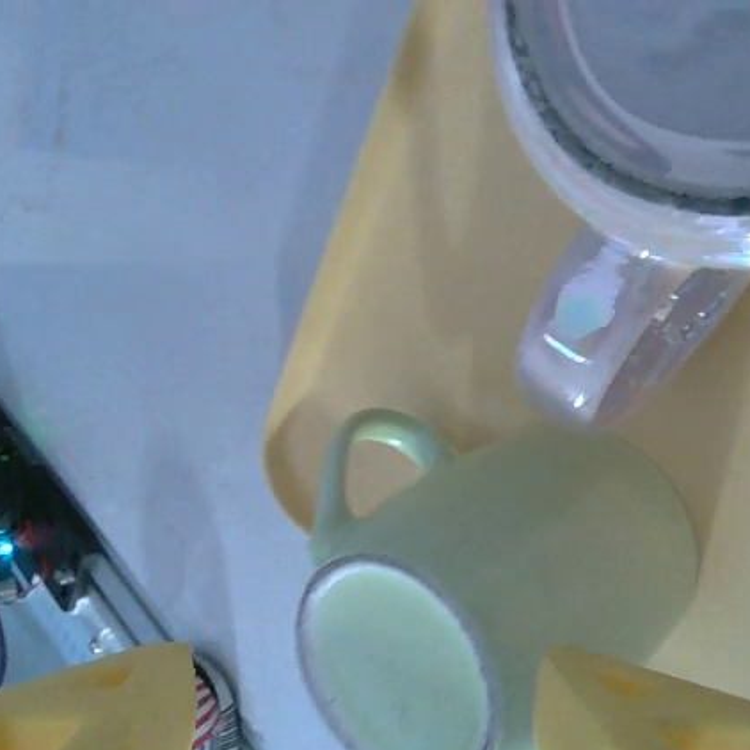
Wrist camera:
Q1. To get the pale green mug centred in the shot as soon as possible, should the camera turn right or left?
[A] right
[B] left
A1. [A] right

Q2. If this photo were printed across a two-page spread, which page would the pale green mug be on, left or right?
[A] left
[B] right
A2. [B] right

